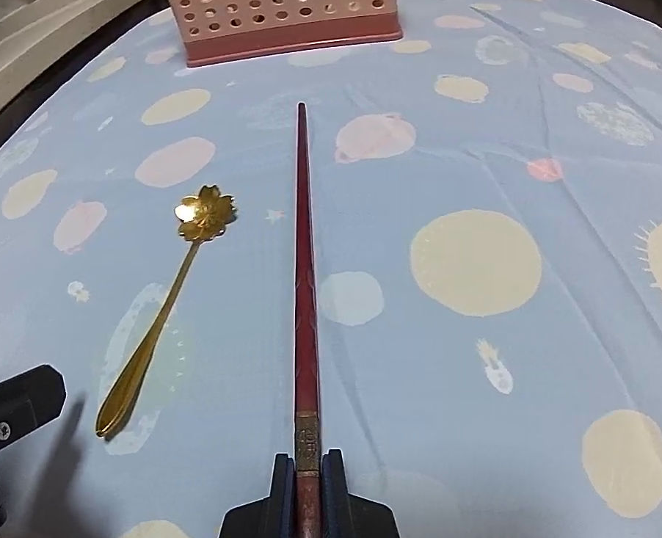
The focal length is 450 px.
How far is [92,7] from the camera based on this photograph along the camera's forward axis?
53.2 cm

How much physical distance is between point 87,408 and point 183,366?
41 mm

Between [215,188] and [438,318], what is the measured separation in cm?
11.5

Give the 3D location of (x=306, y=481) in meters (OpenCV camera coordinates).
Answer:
(-0.006, 0.057, 0.114)

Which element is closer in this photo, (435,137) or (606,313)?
(606,313)

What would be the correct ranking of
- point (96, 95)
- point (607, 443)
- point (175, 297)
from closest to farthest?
point (607, 443), point (175, 297), point (96, 95)

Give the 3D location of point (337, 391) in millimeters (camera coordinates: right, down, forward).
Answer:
(2, 38, 138)

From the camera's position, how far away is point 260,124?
0.258m

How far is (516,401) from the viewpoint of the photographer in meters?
0.128

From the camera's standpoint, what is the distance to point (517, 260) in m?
0.166

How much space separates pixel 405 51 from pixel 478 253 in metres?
0.215

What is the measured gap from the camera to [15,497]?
12.2cm

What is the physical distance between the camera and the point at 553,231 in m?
0.174

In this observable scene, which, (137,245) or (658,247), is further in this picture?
(137,245)

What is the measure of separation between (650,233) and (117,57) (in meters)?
0.516

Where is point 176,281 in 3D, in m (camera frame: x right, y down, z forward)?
(-0.063, 0.004, 0.181)

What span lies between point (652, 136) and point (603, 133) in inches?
1.57

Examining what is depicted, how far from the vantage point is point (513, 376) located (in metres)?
0.134

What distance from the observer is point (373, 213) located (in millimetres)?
191

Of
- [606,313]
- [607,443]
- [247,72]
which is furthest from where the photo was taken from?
[247,72]

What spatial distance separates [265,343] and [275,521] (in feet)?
0.253

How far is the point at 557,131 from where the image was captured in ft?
0.740

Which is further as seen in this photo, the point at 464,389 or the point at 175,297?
the point at 175,297
